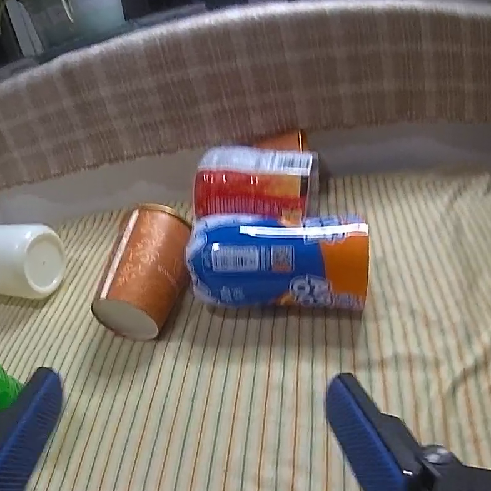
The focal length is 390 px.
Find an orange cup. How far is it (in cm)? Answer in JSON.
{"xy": [144, 279], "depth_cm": 26.8}
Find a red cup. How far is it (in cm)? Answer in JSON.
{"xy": [253, 185], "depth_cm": 29.5}
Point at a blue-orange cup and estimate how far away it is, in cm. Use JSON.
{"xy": [281, 263], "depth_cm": 24.4}
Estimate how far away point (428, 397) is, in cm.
19.2
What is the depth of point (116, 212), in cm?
46.3
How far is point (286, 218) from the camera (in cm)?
27.0
